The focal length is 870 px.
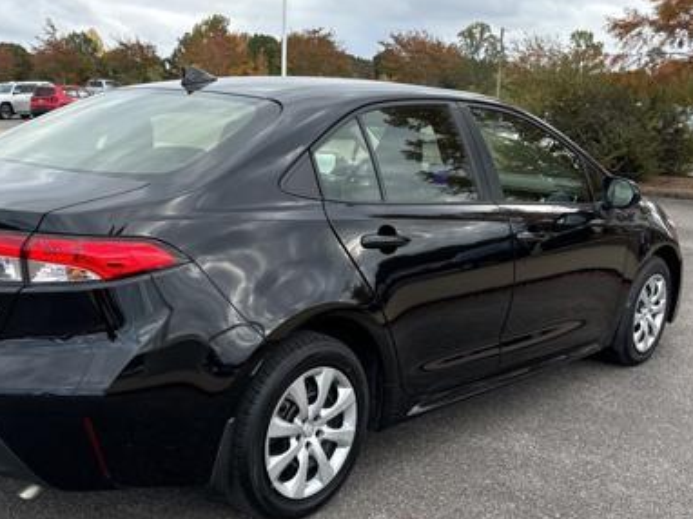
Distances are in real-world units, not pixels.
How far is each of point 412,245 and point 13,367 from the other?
5.18 ft

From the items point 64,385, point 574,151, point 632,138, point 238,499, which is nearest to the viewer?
point 64,385

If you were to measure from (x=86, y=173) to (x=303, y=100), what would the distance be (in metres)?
0.90

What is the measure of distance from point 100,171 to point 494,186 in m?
1.77

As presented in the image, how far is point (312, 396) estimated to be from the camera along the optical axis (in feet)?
10.1

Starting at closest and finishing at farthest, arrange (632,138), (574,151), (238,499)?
(238,499) → (574,151) → (632,138)

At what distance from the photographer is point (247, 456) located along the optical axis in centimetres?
284

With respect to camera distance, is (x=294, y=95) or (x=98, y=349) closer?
(x=98, y=349)

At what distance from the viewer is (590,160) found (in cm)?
480

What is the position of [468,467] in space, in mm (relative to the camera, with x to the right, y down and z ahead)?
(518, 883, 3689)

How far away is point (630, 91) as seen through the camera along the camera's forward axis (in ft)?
53.2

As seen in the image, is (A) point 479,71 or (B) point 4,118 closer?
(B) point 4,118

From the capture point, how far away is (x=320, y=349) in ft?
9.90

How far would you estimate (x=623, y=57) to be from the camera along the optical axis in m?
16.3

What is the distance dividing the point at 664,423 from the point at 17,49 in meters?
70.7

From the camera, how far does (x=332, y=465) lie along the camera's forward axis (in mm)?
3206

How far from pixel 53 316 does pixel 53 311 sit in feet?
0.05

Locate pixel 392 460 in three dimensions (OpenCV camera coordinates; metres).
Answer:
(0.20, 0.87, 3.73)

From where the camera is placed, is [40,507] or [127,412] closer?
[127,412]

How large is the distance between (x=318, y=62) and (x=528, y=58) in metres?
33.6

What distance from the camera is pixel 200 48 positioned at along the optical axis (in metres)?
49.1

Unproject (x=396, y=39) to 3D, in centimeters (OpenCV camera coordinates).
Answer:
(295, -1327, 5339)

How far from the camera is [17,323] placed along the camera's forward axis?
8.31 feet
